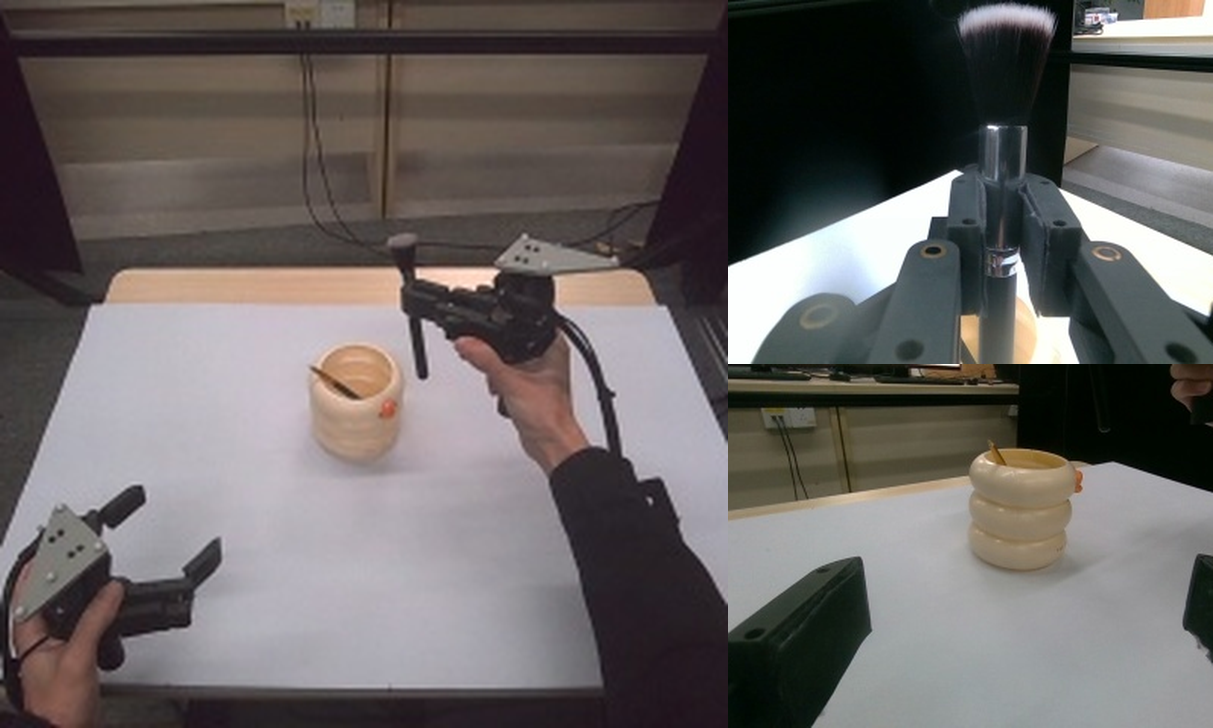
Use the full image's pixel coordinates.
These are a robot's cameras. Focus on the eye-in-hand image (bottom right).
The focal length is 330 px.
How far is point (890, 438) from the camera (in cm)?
154.7
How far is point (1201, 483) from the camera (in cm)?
104.2
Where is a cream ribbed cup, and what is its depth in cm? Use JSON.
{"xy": [1021, 508], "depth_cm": 28.8}
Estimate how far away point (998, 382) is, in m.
1.937
